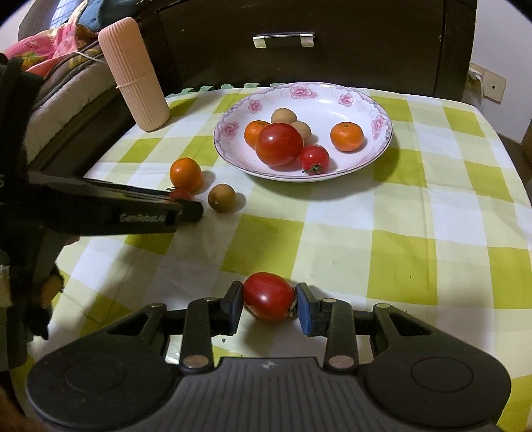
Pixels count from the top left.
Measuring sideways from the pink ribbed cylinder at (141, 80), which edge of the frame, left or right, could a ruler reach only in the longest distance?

right

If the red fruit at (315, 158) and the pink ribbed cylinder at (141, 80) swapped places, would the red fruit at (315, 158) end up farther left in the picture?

yes

